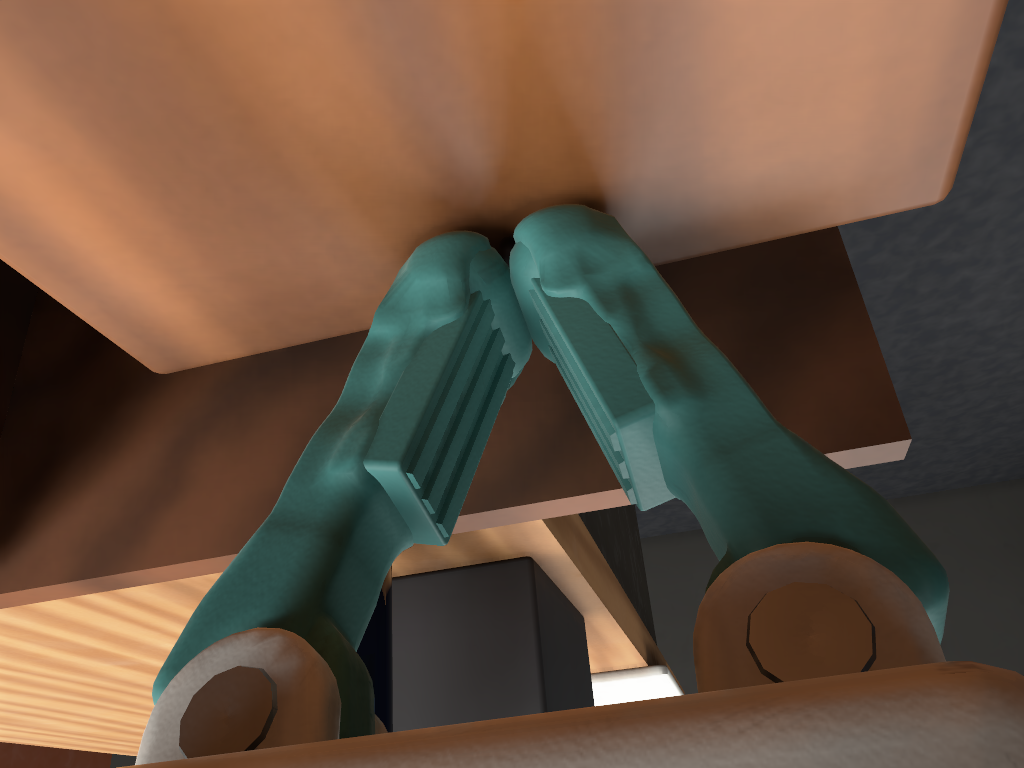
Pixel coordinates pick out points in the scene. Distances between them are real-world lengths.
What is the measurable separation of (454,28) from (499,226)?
33 mm

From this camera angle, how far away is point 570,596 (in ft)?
2.023

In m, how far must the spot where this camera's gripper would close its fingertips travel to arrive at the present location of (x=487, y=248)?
0.011

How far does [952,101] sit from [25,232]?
120 mm

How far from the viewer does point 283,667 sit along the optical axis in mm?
75

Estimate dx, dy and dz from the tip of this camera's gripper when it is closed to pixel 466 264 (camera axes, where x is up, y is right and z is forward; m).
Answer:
(0.000, -0.007, -0.014)

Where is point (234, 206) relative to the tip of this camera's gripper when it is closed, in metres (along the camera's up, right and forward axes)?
(0.007, -0.038, -0.015)

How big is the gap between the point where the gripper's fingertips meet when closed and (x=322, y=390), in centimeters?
5.4

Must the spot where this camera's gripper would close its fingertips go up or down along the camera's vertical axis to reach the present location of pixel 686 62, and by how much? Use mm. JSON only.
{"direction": "up", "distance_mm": 20}

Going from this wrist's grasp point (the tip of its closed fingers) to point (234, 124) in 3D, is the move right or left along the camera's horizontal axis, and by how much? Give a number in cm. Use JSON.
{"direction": "left", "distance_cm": 3.4}

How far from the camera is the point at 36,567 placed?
0.509ft

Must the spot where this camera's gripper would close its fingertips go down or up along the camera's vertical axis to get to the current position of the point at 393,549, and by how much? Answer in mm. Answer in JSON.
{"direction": "down", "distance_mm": 36}

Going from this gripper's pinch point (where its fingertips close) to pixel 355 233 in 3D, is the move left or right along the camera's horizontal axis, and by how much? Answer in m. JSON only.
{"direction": "left", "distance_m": 0.023}

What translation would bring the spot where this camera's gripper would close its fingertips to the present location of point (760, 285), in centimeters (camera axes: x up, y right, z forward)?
(0.1, 4.2, 2.0)

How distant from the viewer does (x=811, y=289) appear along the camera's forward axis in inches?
5.49

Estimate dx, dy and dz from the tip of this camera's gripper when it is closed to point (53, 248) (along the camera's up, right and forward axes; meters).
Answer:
(0.003, -0.064, -0.010)

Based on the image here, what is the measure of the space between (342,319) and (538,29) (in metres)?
0.060

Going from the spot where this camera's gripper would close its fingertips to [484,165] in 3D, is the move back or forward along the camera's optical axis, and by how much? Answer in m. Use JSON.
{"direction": "back", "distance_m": 0.018}

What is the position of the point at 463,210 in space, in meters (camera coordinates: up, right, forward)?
(0.024, -0.007, 0.112)

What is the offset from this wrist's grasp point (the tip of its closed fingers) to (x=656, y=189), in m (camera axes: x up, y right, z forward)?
(0.010, 0.018, -0.011)
